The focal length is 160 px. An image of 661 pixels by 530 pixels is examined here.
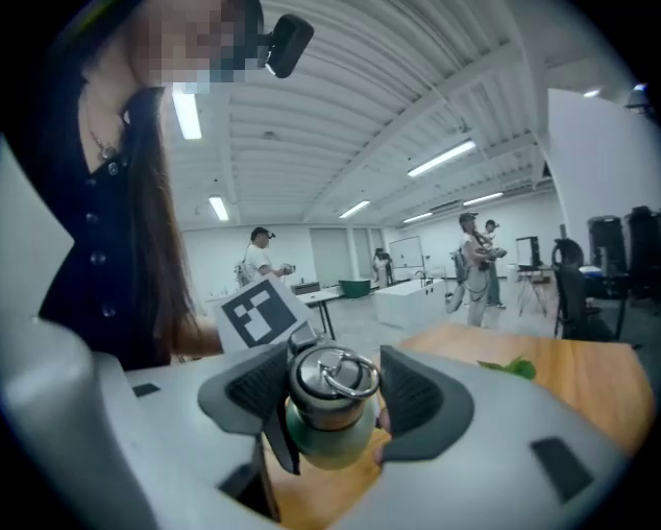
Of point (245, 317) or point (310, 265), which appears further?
point (310, 265)

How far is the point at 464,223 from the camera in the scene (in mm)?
1341

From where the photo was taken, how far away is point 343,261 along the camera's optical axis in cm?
516.7

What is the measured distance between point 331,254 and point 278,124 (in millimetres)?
3859

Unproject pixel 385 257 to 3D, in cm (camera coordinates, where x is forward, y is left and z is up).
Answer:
(437.4, -156.7, 22.6)

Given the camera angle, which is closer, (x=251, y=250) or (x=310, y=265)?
(x=251, y=250)

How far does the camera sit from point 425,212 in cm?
463.3

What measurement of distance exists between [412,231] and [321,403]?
6161mm

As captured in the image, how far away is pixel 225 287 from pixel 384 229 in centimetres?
535.6

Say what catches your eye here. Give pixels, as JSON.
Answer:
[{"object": "wire ring", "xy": [346, 372]}]

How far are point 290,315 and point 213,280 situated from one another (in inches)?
179.21

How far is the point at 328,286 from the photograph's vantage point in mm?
4918

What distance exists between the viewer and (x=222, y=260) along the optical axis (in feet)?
12.29

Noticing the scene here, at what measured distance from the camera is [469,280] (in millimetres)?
1255

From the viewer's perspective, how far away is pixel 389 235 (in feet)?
18.03

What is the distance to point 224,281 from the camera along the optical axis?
3.70m

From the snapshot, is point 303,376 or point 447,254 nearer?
point 303,376

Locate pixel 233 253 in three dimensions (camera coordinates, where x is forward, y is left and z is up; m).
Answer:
(3.877, 2.637, 0.330)
